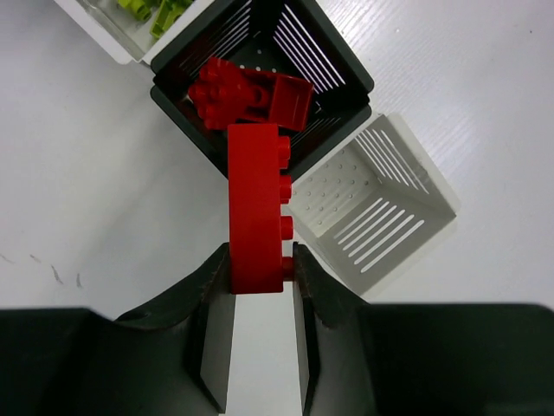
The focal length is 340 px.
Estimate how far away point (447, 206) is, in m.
0.19
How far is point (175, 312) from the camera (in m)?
0.07
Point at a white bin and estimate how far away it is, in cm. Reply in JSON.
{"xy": [374, 205], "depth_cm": 27.2}
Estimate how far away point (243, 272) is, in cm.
12.9
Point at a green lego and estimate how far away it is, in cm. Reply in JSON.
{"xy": [168, 16], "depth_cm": 22.7}
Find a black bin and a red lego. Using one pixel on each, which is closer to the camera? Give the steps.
Black bin: at (286, 36), depth ≈ 20.2 cm
Red lego: at (258, 153), depth ≈ 13.0 cm
Compare the depths: 13.0 < 20.2
Closer to the camera: red lego
